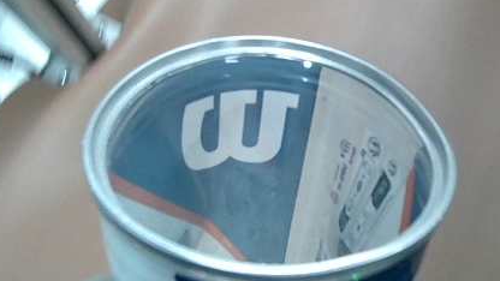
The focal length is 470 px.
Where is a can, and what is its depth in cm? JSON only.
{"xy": [268, 185], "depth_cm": 15.1}
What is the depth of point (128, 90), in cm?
11.7
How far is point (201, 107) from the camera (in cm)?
13.5
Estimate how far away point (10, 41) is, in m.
0.426
